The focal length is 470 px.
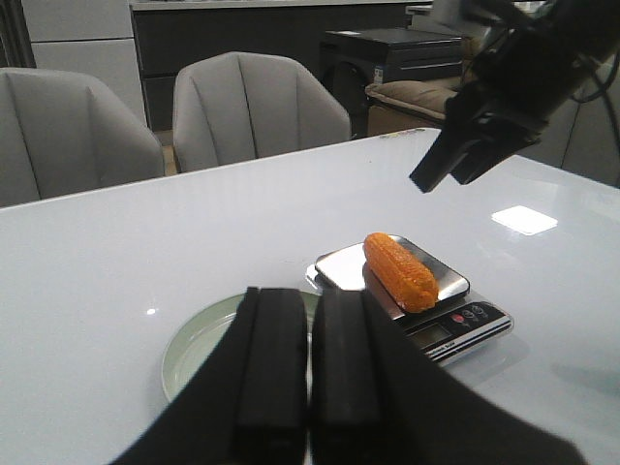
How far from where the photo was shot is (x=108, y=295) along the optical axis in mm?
577

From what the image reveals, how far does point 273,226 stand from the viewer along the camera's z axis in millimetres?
736

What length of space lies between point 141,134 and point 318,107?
46.7 centimetres

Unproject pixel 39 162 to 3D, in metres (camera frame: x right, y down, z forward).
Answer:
(-0.602, -0.108, 1.062)

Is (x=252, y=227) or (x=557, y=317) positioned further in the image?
(x=252, y=227)

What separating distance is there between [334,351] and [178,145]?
42.70 inches

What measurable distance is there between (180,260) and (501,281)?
16.58 inches

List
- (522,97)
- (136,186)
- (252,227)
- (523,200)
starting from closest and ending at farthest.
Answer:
1. (522,97)
2. (252,227)
3. (523,200)
4. (136,186)

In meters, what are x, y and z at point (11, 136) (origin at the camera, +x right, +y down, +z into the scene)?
(-0.641, -0.160, 1.025)

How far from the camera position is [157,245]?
683 mm

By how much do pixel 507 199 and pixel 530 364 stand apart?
1.331ft

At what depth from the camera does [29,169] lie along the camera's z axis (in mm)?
1058

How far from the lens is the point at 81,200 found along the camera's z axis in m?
0.821

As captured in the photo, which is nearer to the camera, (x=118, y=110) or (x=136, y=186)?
(x=136, y=186)

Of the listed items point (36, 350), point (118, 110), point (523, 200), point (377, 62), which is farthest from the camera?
point (377, 62)

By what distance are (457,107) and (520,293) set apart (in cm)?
31.6

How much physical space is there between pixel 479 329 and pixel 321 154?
61.5 cm

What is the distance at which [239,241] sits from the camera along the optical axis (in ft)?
2.276

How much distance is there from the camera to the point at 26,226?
0.739 m

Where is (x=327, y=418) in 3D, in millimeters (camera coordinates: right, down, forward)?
(3, 33, 77)

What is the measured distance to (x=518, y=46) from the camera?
34.6 cm

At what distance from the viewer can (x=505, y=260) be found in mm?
648

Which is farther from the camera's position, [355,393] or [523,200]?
[523,200]
